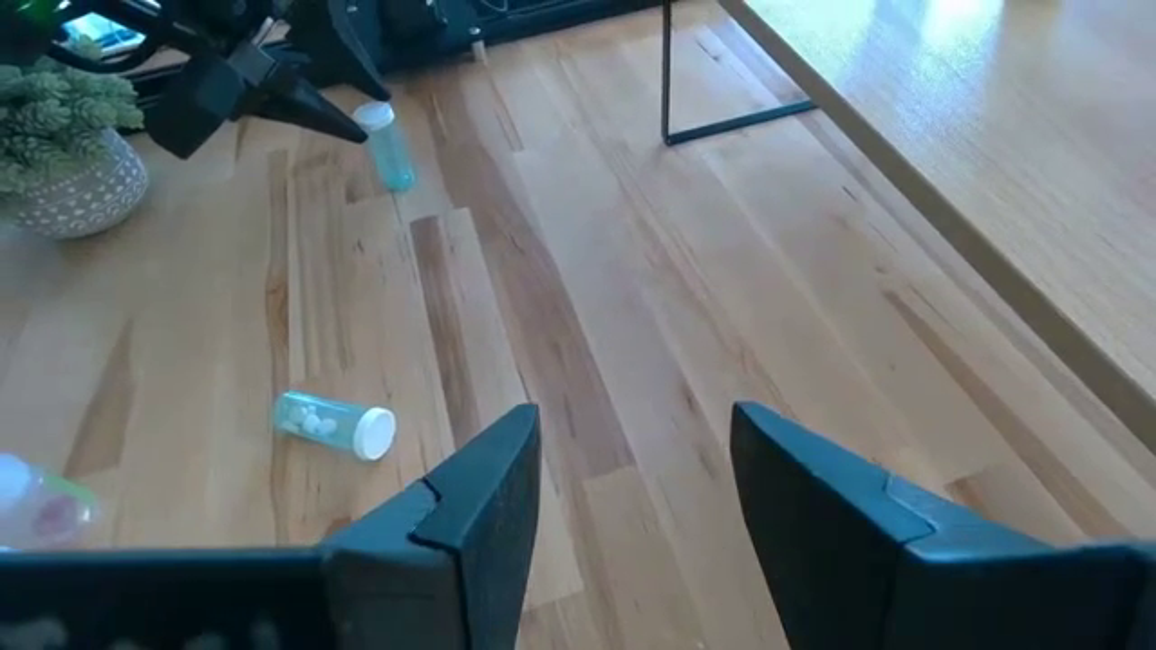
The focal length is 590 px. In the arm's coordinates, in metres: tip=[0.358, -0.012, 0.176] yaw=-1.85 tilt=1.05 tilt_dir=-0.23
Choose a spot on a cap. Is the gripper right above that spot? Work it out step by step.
Cap: pixel (374, 430)
Where the gripper would land: (656, 640)
Offset right in the image ≈ -0.140 m
Offset up in the image ≈ 0.096 m
Image right, in the arm's axes = (cos(yaw), sin(yaw)) = (cos(-1.85), sin(-1.85)) = (-0.276, -0.961)
Image up, in the arm's axes = (-sin(yaw), cos(yaw)) = (0.961, -0.276)
Move = offset right × image right + offset up × image up = -0.140 × (-0.276, -0.961) + 0.096 × (0.961, -0.276) = (0.131, 0.108) m
Target = tip + move = (0.358, -0.012) + (0.131, 0.108) = (0.489, 0.096) m
Distance to move = √(0.131² + 0.108²) = 0.170 m
Lined up (within 0.02 m)? 0.170 ≥ 0.02, so no
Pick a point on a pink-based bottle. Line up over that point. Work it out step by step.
Pink-based bottle: pixel (46, 504)
Where the gripper would land: (656, 640)
Offset right in the image ≈ -0.291 m
Offset up in the image ≈ 0.056 m
Image right, in the arm's axes = (cos(yaw), sin(yaw)) = (cos(-1.85), sin(-1.85)) = (-0.276, -0.961)
Image up, in the arm's axes = (-sin(yaw), cos(yaw)) = (0.961, -0.276)
Move = offset right × image right + offset up × image up = -0.291 × (-0.276, -0.961) + 0.056 × (0.961, -0.276) = (0.134, 0.264) m
Target = tip + move = (0.358, -0.012) + (0.134, 0.264) = (0.492, 0.252) m
Distance to move = √(0.134² + 0.264²) = 0.296 m
Lined up before the move (within 0.02 m)? 0.296 ≥ 0.02, so no
